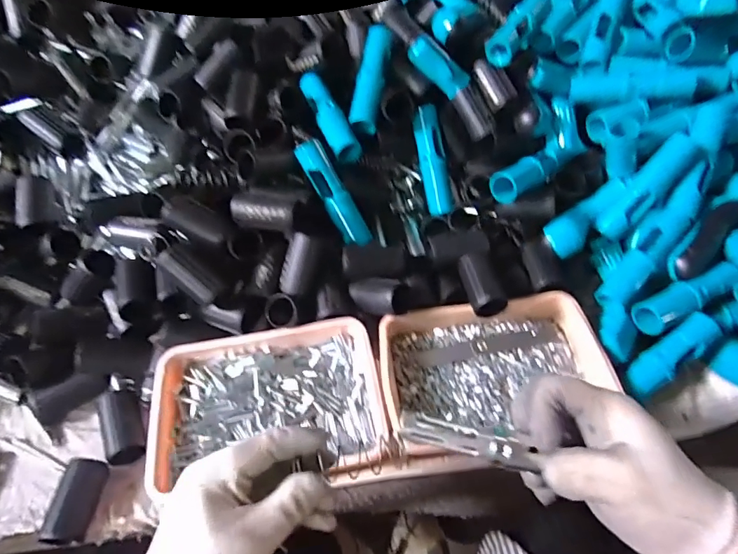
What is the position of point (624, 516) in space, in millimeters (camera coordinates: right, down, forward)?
(135, 126, 244)

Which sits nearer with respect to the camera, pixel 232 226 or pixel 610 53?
pixel 232 226

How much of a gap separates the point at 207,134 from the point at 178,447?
347 mm

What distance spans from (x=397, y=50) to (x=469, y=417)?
1.377 feet

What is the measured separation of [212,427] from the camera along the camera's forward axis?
0.419m

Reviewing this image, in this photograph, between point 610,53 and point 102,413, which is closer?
point 102,413

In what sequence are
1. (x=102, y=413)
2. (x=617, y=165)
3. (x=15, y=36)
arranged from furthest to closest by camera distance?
1. (x=15, y=36)
2. (x=617, y=165)
3. (x=102, y=413)

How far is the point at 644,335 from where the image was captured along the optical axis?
440 mm

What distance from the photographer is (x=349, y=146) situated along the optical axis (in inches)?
19.61

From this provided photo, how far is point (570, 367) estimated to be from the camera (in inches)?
18.07

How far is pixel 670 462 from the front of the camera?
0.841 ft

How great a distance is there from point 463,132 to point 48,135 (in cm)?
49.9

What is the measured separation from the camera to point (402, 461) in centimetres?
40.0

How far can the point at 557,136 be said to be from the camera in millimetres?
556

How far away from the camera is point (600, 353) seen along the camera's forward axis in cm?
43.2

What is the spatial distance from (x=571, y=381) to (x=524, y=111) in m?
0.361

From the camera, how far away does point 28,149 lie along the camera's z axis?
1.926ft

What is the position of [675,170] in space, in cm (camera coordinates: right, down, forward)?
(31.5, -10.9, 47.6)

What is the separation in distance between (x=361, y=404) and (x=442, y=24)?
0.444 meters

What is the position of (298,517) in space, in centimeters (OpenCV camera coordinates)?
(-4.2, 14.1, 27.1)

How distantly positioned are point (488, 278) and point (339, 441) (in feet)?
0.676

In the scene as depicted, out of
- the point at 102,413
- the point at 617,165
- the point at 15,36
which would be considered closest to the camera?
the point at 102,413

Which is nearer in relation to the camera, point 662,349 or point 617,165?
point 662,349
